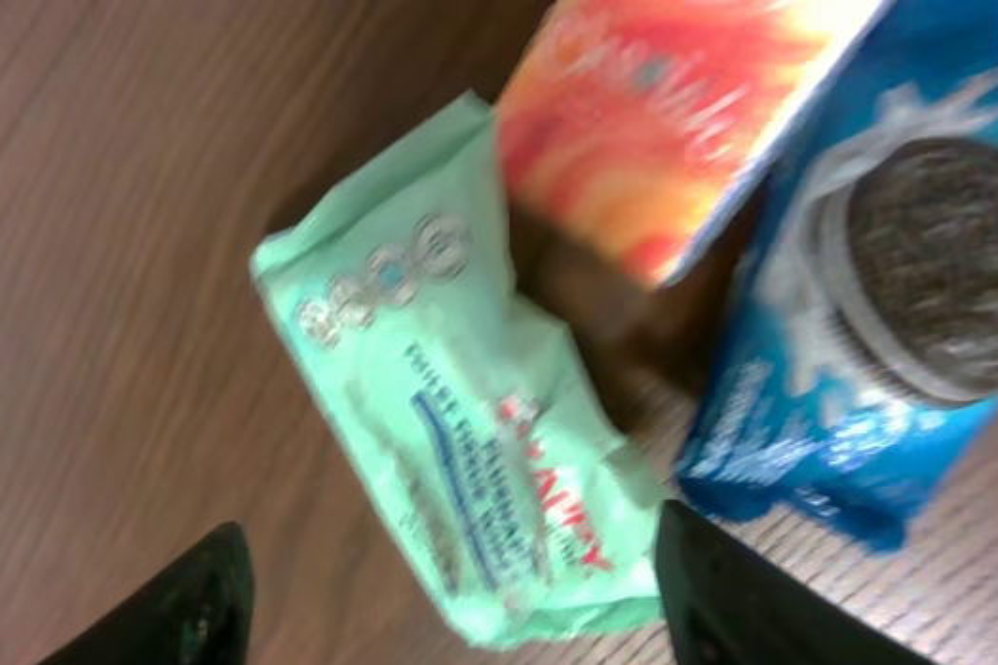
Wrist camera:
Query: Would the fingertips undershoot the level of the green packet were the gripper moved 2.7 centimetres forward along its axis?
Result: Yes
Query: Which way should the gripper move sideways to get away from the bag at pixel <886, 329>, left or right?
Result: left
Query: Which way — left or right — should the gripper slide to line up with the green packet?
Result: right
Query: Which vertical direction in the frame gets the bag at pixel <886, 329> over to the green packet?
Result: down
